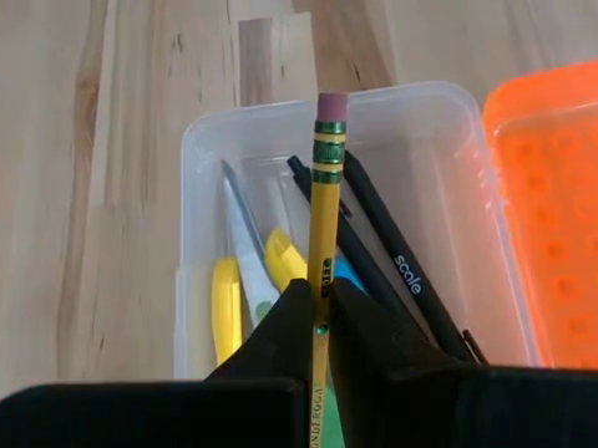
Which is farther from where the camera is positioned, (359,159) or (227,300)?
(359,159)

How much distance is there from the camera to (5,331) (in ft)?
0.649

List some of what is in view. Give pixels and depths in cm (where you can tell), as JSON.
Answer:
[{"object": "pencil", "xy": [320, 212], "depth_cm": 9.4}, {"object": "clear box", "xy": [198, 250]}]

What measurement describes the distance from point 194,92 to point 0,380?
183 mm

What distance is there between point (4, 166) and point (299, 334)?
242 mm

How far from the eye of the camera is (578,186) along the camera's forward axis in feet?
0.626

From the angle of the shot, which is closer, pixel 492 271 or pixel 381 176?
pixel 492 271

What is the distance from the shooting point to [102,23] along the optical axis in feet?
0.837

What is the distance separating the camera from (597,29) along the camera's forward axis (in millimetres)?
222

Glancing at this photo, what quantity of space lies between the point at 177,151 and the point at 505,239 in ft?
0.558

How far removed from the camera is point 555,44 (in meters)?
0.222

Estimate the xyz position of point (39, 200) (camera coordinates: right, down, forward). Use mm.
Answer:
(-148, -13, 219)

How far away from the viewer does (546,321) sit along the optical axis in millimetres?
177

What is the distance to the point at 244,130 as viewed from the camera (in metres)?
0.219

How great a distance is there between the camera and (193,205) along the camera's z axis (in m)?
0.195

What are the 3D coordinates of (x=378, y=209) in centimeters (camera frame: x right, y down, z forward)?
(3.7, -0.7, 19.3)

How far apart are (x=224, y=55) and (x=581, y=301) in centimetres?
22.3

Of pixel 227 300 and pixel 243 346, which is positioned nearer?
pixel 243 346
